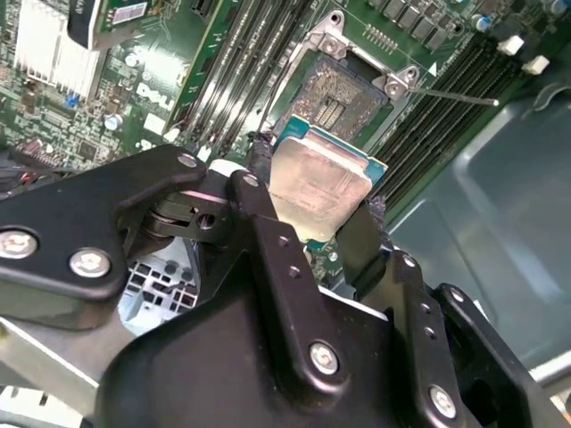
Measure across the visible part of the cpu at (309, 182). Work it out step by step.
Actual size ≈ 4.2 cm
Endpoints: (271, 160), (355, 209)
Apparent size = sqrt((355 - 271)^2 + (209 - 160)^2) = 97 px
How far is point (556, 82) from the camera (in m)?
0.195
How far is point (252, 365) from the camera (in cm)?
6.2
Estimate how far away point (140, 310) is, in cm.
23.0
